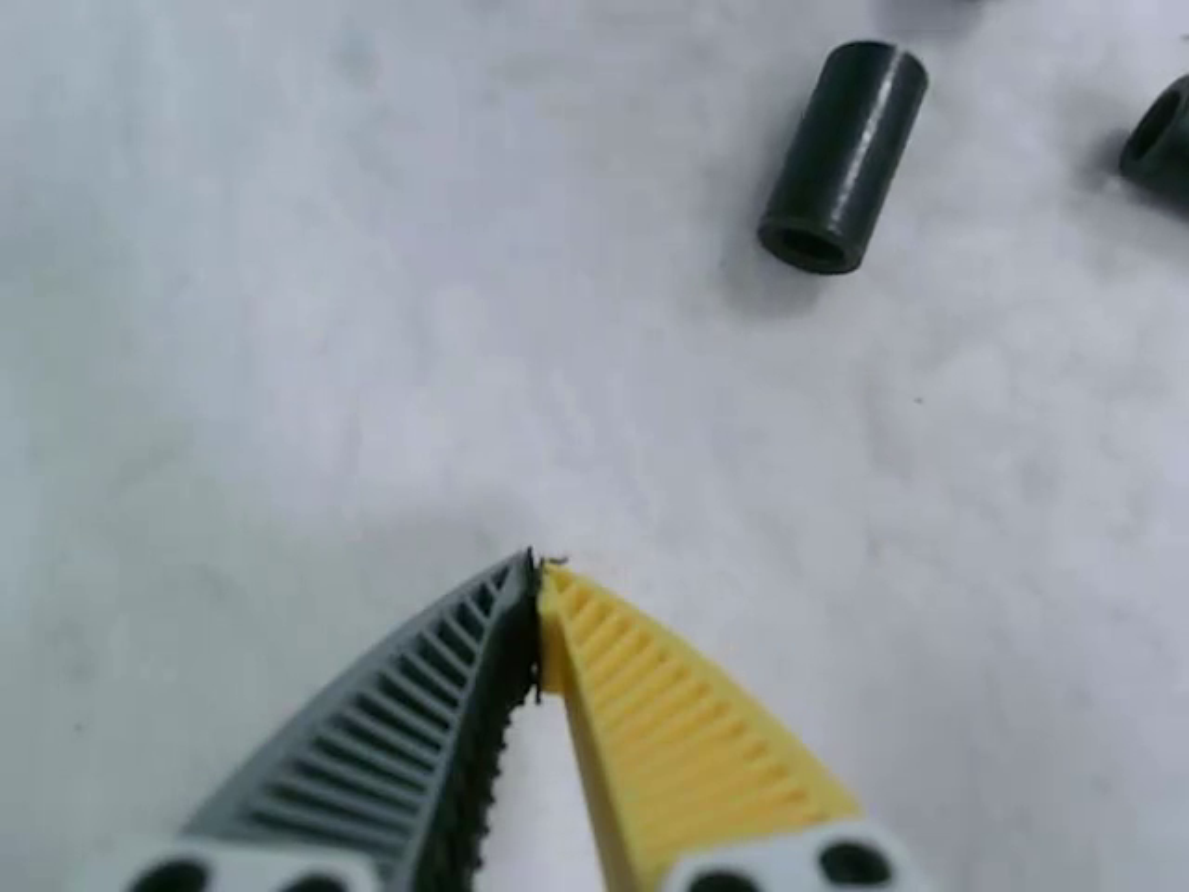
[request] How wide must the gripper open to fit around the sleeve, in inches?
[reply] 0.7 in
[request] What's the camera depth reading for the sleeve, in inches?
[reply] 5.3 in
